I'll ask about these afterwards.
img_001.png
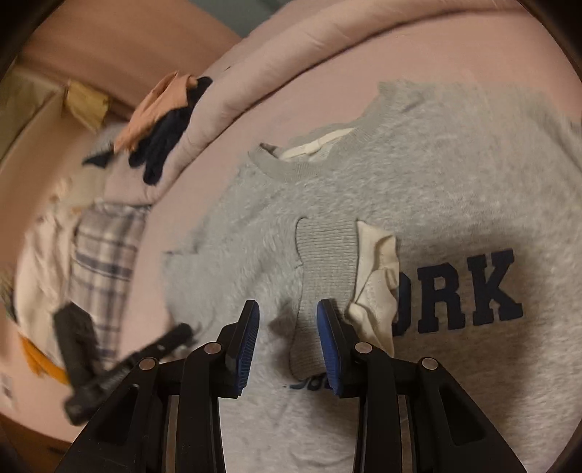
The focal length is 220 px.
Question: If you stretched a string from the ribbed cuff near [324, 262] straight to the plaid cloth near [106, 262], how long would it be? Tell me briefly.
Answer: Around 27.9 inches.

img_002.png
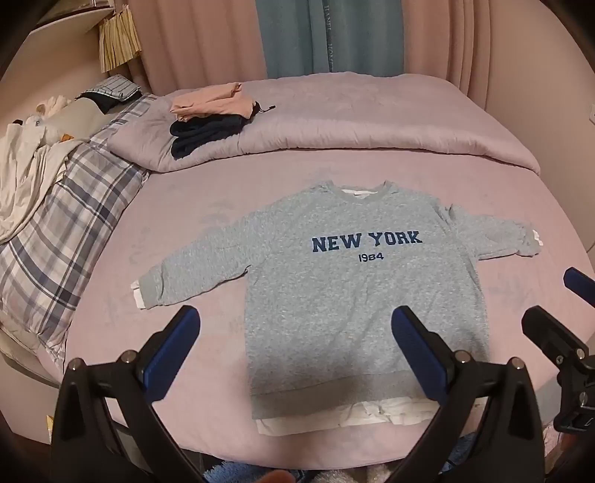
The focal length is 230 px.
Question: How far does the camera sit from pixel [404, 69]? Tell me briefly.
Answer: Somewhere near 37.6 inches.

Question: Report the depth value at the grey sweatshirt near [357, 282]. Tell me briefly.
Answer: I'd say 13.9 inches.

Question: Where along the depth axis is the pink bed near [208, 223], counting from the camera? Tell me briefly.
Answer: It's 18.9 inches away.

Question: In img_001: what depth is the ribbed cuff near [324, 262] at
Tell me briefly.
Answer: Maybe 4.8 inches.

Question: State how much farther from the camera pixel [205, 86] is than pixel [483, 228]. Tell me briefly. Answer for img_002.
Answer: 24.8 inches more distance.

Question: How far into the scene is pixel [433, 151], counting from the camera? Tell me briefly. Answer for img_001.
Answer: It's about 3.6 inches away.

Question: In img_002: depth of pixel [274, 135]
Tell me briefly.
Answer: Its depth is about 23.7 inches.

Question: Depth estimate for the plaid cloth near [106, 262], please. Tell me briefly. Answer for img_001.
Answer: About 20.5 inches from the camera.

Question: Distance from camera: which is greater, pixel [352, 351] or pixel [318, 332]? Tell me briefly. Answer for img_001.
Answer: Farther: pixel [318, 332]

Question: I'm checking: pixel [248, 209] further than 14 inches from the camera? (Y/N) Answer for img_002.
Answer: Y

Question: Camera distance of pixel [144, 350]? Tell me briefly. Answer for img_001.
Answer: 5.4 inches.

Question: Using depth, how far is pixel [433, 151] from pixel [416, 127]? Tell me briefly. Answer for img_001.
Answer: 0.9 inches or so.

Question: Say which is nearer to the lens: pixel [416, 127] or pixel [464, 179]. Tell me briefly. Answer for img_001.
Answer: Pretty sure it's pixel [464, 179].

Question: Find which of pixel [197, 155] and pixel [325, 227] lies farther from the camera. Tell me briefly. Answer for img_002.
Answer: It's pixel [197, 155].

